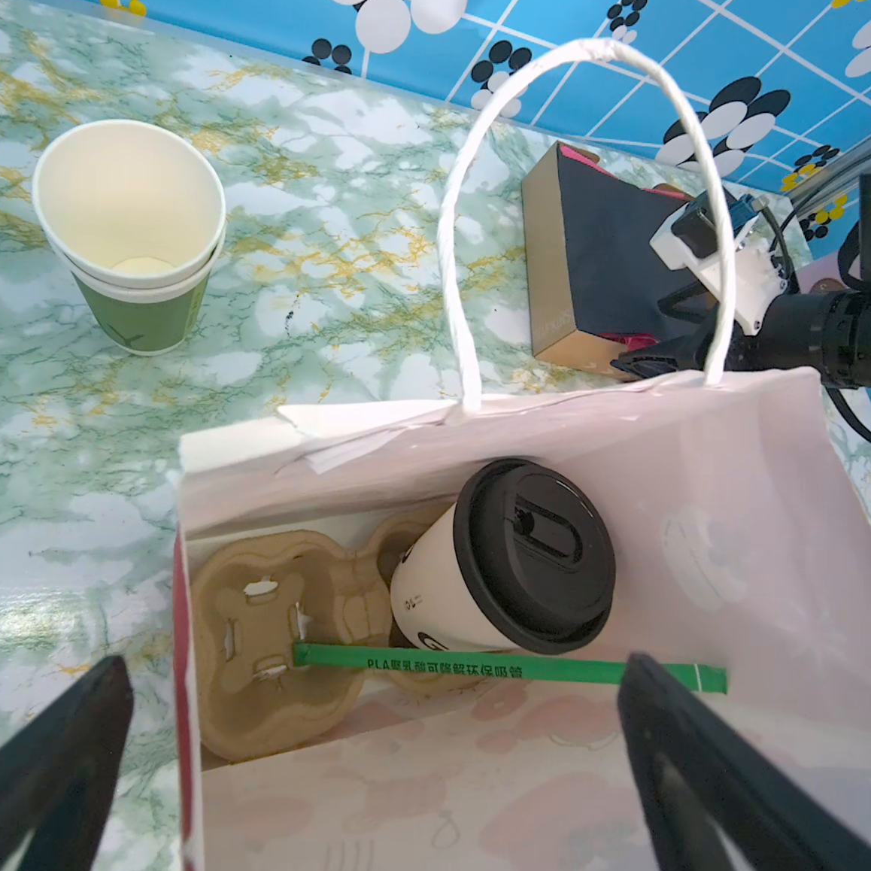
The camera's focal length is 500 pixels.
Sideways distance, fingertips to the white paper cup seen at x=128, y=199 in mm?
left 137
State the distance between the gripper fingertips and the green straw seen at x=389, y=657. (Unit: mm)
212
What is the remaining forward travel for the fingers to reach the white paper cup seen at x=128, y=199 in mm?
246
